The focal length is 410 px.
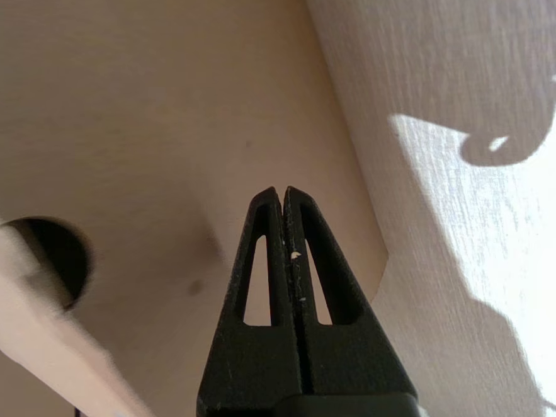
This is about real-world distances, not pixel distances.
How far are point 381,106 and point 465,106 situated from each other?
1.37 inches

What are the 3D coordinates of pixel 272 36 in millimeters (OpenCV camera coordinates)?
(-3, -65, 155)

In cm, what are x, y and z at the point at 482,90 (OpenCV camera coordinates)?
(7.5, -4.4, 15.5)

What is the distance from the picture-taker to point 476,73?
152 mm

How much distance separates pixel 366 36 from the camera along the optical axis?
0.545 ft

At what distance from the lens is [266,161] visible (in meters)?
0.15

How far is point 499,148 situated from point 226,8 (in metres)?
0.12

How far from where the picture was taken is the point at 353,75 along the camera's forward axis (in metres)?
0.18

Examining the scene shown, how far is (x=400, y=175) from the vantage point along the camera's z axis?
204 millimetres

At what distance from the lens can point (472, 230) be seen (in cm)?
20.7

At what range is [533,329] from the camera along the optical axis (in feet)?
0.81

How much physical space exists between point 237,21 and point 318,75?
0.184 feet

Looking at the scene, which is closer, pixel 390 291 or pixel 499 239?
pixel 499 239

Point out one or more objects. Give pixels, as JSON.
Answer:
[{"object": "shoebox", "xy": [107, 131]}]

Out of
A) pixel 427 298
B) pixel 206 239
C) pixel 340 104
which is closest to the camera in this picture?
pixel 206 239

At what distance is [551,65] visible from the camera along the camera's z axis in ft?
0.46

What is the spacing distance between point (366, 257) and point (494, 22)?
0.13 metres

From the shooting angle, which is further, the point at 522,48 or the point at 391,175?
the point at 391,175
